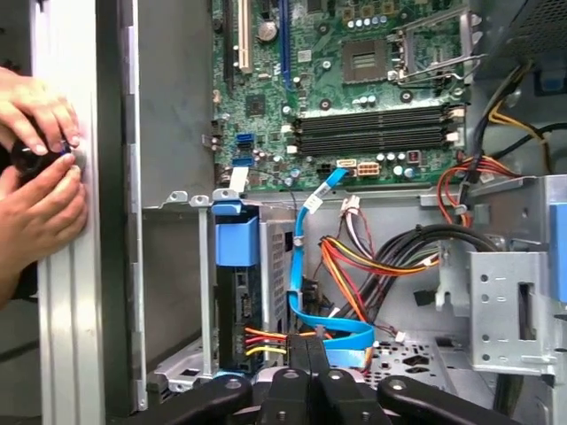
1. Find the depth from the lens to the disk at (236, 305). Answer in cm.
22
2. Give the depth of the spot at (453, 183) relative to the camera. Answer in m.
0.32
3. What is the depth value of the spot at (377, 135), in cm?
32
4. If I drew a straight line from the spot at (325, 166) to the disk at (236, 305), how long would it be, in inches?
7
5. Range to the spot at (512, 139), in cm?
31
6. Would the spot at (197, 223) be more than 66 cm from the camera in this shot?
no
